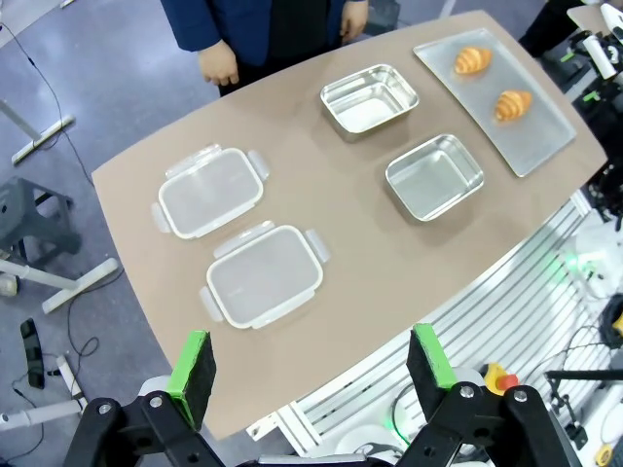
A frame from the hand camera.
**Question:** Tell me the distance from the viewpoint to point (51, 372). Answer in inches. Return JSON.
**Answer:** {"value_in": 52.5}

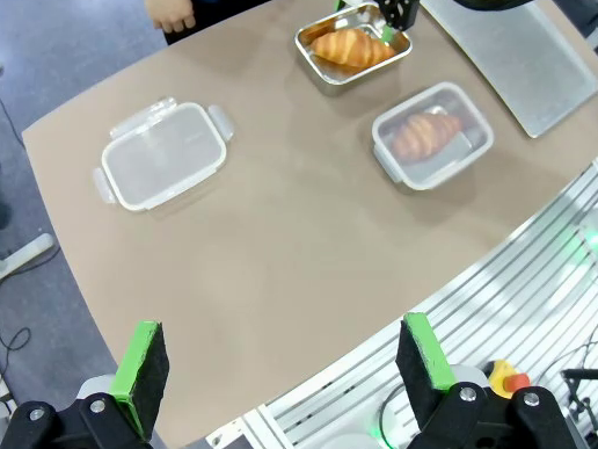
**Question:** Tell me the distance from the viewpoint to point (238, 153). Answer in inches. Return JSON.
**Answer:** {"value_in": 25.6}

